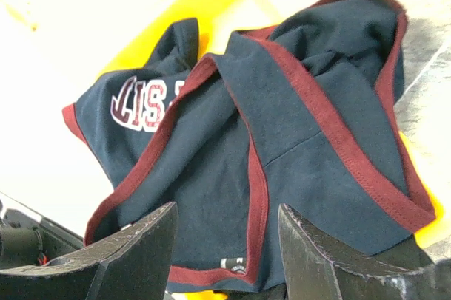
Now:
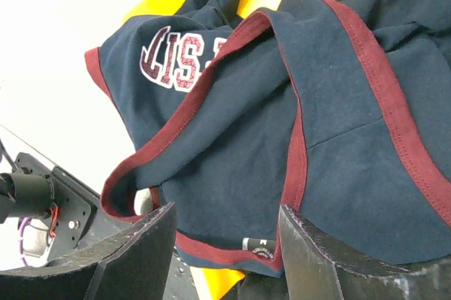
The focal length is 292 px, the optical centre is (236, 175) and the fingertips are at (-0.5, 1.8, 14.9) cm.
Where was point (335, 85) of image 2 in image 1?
[276, 108]
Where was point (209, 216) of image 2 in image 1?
[188, 242]
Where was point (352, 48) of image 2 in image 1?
[285, 76]
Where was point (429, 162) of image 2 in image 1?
[368, 164]
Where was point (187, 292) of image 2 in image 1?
out of view
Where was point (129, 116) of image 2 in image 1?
[104, 158]
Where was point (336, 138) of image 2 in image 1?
[286, 154]
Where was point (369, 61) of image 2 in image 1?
[301, 85]
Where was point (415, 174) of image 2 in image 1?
[358, 176]
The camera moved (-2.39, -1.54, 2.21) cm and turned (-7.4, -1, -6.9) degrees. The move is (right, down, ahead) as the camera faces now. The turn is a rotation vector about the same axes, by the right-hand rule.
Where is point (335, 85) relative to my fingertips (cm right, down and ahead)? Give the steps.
Match in image 1: (276, 108)
Lens distortion: small
Corrected for the turn = (276, 108) rotated by (7.4, 1, 6.9) degrees = (293, 73)
Disparity in x = 293 - 335 = -42 px
Pixels from centre = 293 - 236 = 57 px
Depth = (focal length · move right - pixels from centre · move ahead) / disparity = (292 · (-2.39) - 57 · 2.21) / (-42) = (-697.88 - 125.97) / (-42) = -823.85 / (-42) = 19.6 cm
Right of the camera = (x - centre x) · depth / focal length = (335 - 236) · 19.6 / 292 = 6.6 cm
Down from the camera = (y - centre y) · depth / focal length = (85 - 175) · 19.6 / 292 = -6.0 cm
From the fingertips = (right, down, depth) - fingertips = (6.6, -6.0, 19.6) - (-0.5, 1.8, 14.9) = (7.1, -7.8, 4.7) cm
Would the fingertips close on that exact spot? no
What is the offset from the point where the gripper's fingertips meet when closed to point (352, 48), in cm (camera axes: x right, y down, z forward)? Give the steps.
Match in image 1: (285, 76)
Lens distortion: small
Corrected for the turn = (285, 76) rotated by (7.4, 1, 6.9) degrees = (308, 39)
Disparity in x = 308 - 352 = -44 px
Pixels from centre = 308 - 236 = 72 px
Depth = (focal length · move right - pixels from centre · move ahead) / disparity = (292 · (-2.39) - 72 · 2.21) / (-44) = (-697.88 - 159.12) / (-44) = -857 / (-44) = 19.5 cm
Right of the camera = (x - centre x) · depth / focal length = (352 - 236) · 19.5 / 292 = 7.7 cm
Down from the camera = (y - centre y) · depth / focal length = (48 - 175) · 19.5 / 292 = -8.5 cm
From the fingertips = (right, down, depth) - fingertips = (7.7, -8.5, 19.5) - (-0.5, 1.8, 14.9) = (8.2, -10.3, 4.6) cm
Would the fingertips close on that exact spot? no
